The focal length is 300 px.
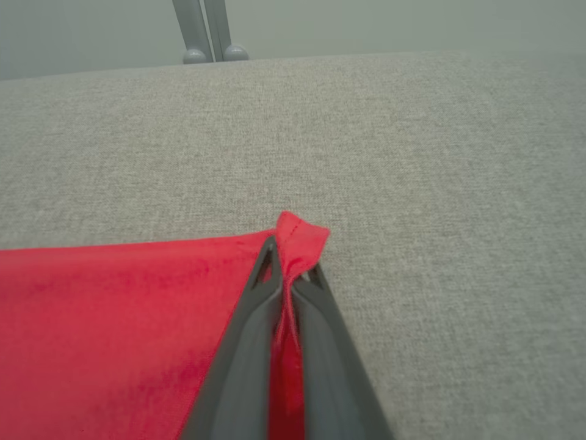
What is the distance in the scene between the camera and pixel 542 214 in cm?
13.5

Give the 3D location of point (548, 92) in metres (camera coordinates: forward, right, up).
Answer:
(0.192, 0.161, 0.080)

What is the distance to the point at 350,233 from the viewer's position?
0.13m

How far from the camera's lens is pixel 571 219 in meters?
0.13

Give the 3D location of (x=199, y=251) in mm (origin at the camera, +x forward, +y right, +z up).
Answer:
(116, -37, -12)

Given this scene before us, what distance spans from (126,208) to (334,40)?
46.2 cm

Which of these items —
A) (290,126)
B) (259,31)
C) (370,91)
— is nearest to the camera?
(290,126)

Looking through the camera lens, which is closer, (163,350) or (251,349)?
(251,349)

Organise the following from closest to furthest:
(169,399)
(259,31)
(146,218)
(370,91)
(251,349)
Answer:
(251,349) → (169,399) → (146,218) → (370,91) → (259,31)

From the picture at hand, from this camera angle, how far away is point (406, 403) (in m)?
0.09

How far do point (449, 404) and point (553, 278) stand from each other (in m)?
0.07

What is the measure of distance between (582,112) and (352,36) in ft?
1.23

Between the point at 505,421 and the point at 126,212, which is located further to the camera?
the point at 126,212

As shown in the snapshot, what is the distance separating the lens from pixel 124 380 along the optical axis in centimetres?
9.1

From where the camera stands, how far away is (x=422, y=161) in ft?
0.50

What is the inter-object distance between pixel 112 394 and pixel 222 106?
15.3 centimetres

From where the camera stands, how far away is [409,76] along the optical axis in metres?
0.20

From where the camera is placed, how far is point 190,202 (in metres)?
0.13

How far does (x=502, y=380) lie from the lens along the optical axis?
9.7 centimetres

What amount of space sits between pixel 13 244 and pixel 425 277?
170 mm

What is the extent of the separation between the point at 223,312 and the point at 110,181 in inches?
3.56

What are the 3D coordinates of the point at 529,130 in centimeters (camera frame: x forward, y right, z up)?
(16.8, 12.9, 4.9)
